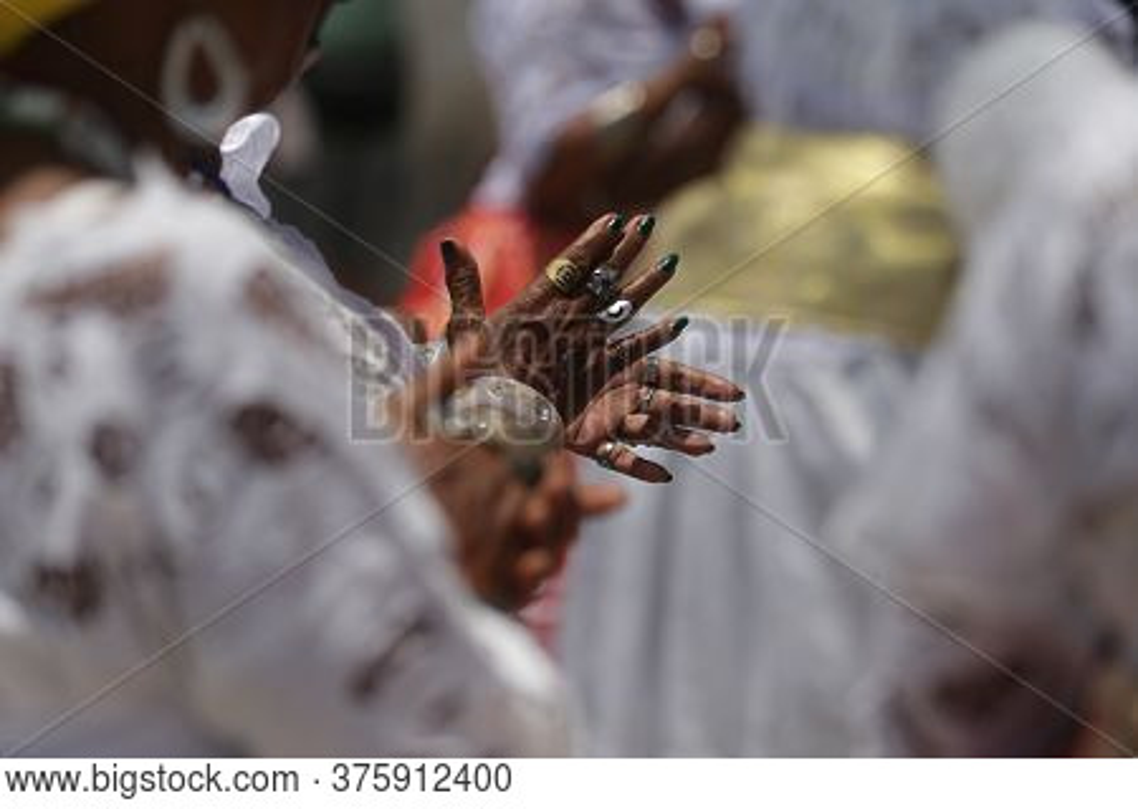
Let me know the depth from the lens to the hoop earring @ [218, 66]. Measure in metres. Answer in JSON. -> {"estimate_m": 2.115}
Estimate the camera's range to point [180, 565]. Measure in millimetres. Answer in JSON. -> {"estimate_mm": 2188}
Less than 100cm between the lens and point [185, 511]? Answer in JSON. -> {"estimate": false}
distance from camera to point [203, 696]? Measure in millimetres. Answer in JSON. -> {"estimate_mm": 2258}
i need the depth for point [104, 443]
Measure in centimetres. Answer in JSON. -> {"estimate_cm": 216.7}
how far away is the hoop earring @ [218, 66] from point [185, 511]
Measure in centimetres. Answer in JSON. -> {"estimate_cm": 24.8}
